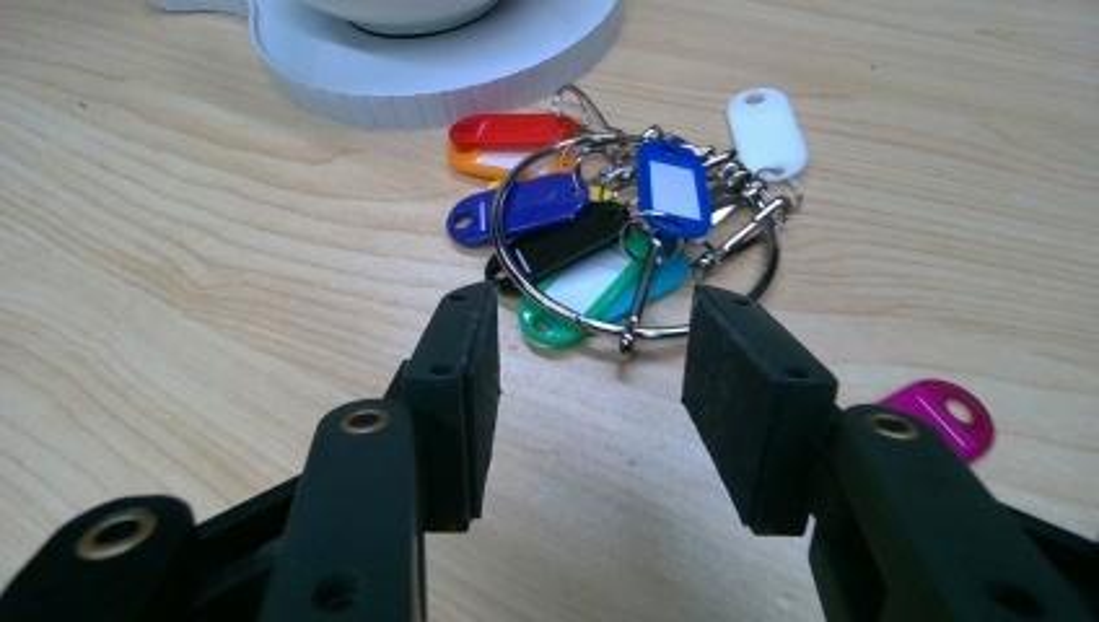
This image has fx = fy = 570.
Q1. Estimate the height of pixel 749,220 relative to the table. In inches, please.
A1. It's 0.0 inches up.

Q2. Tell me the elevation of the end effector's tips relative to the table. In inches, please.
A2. The drop is 1.7 inches.

